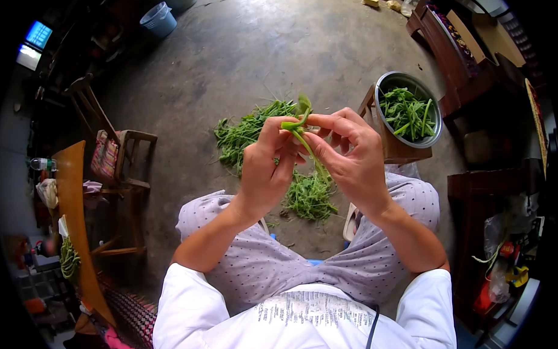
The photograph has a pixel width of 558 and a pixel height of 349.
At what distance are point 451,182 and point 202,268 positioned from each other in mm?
1136

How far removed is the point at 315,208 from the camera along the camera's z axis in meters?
0.789

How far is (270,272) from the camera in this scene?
0.426 metres

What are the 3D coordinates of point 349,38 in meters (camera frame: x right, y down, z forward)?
(0.426, -0.825, 0.847)

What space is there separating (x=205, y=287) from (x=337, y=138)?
308mm

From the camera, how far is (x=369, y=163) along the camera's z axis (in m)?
0.172

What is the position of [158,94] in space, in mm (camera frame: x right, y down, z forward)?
(-794, -534, 964)

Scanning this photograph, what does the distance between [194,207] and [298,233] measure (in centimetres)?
55.1

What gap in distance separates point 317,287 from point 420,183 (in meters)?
0.332

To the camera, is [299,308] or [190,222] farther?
[190,222]

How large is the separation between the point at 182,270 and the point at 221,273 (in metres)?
0.116

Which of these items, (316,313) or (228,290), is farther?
(228,290)

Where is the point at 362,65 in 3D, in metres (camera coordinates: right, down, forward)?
(0.456, -0.595, 0.821)

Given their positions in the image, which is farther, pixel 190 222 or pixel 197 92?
pixel 197 92

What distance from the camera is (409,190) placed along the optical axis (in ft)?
0.957

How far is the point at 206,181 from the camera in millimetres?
909

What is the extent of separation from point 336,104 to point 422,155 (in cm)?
46.7

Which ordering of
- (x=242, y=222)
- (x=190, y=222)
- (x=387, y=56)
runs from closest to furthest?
(x=242, y=222), (x=190, y=222), (x=387, y=56)

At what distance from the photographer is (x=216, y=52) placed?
93.7 centimetres

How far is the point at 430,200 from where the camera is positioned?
0.837ft

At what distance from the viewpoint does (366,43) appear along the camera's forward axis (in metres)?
0.833

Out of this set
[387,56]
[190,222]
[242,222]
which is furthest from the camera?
[387,56]

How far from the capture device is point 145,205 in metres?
0.939
